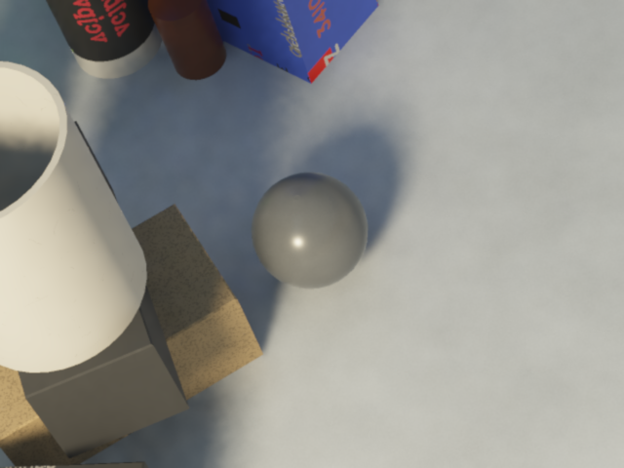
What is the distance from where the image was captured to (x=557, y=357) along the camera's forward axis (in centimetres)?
81.3

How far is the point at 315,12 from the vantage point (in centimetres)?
90.7

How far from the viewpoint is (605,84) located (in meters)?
0.894

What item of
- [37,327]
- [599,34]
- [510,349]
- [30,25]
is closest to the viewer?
[37,327]

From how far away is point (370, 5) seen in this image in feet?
3.111

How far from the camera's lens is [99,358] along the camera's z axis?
0.732 m

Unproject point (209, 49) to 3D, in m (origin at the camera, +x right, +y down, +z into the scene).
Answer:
(-0.055, -0.099, 0.939)

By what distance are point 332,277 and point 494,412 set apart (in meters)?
0.101

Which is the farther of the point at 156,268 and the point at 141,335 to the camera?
the point at 156,268

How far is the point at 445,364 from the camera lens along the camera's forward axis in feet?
2.703

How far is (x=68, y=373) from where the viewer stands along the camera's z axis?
731 mm

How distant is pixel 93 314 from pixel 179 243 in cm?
12.1

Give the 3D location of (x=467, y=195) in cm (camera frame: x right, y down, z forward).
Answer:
(7.8, -1.9, 87.4)

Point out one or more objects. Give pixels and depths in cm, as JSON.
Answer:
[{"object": "cylinder", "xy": [189, 36], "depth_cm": 92.5}]

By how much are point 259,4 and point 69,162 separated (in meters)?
0.259

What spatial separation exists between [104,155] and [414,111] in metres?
0.169

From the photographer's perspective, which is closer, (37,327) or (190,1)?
(37,327)

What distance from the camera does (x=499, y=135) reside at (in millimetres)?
891
